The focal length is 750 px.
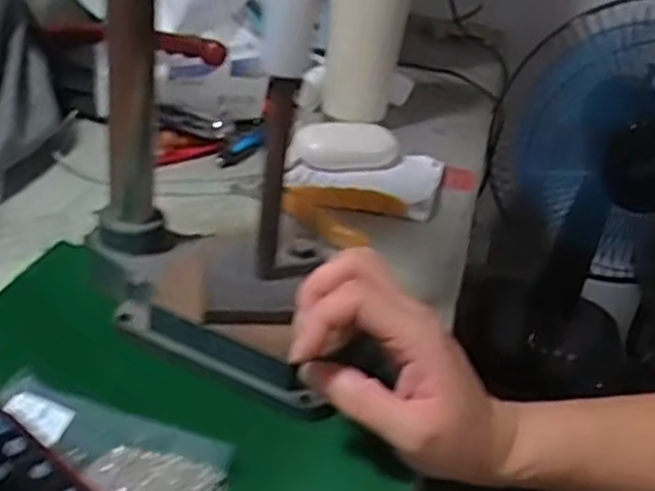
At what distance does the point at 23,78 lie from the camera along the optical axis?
0.63 meters

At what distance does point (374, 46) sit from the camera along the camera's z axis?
2.510 feet

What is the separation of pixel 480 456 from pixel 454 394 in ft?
0.12

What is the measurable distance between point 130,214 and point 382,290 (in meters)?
0.19

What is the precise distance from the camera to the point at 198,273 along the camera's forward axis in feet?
1.47

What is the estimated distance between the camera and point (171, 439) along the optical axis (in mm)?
366

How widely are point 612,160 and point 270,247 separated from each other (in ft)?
1.64

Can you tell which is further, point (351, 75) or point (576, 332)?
point (576, 332)

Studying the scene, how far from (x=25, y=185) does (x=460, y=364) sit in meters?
0.40

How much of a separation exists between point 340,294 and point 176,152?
36.9 centimetres

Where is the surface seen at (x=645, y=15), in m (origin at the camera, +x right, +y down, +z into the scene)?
(0.355, -0.256, 0.846)

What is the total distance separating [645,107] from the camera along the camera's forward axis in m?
0.94

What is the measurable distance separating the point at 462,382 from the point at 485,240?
968 millimetres

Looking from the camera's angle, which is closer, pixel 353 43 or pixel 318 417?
pixel 318 417

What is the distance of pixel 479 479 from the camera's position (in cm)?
37.0

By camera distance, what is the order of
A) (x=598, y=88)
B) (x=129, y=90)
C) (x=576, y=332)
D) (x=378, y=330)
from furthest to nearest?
(x=576, y=332), (x=598, y=88), (x=129, y=90), (x=378, y=330)

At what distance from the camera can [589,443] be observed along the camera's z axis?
386 mm

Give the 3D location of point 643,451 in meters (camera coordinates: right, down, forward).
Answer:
(0.162, 0.106, 0.388)

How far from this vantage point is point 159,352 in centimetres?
43.3

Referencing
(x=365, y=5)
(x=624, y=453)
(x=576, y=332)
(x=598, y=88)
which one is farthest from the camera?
(x=576, y=332)

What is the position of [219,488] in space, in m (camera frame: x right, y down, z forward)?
(-0.052, 0.116, 0.358)

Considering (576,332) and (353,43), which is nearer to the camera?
(353,43)

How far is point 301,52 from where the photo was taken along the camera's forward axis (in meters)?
0.77
